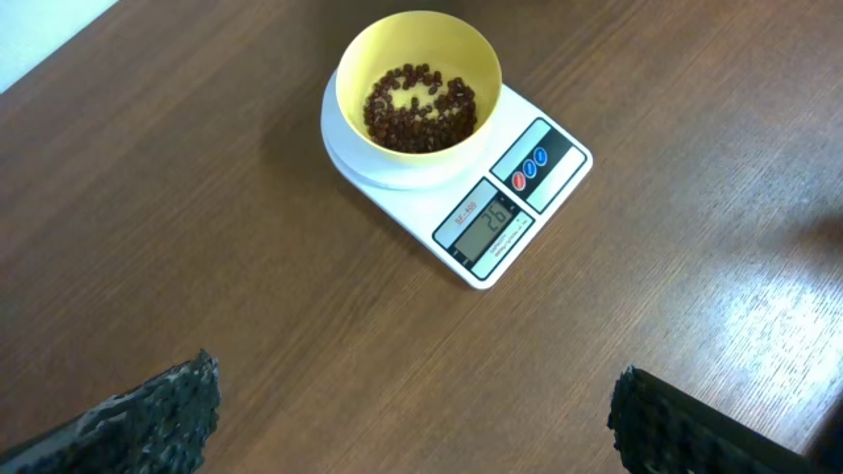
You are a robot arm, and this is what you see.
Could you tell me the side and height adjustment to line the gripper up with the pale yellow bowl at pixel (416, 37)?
Left by 0.4 cm, then up by 6.6 cm.
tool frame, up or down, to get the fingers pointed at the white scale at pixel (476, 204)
Down.
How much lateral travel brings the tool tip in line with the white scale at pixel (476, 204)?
Right by 4.4 cm.
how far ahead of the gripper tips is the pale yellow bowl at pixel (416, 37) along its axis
~30.3 cm.
